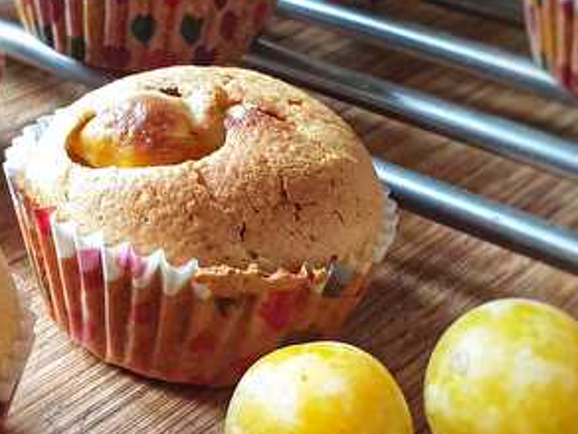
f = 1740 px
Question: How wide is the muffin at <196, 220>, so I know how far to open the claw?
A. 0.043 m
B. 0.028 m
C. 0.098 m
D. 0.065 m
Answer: D. 0.065 m

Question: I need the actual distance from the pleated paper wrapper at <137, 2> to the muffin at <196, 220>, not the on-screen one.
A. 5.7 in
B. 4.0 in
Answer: B. 4.0 in

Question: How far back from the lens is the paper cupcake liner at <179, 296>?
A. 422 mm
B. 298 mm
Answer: B. 298 mm

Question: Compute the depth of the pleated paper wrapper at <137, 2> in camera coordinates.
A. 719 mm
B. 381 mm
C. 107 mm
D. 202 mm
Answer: B. 381 mm

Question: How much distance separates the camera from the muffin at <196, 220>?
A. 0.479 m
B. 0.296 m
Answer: B. 0.296 m

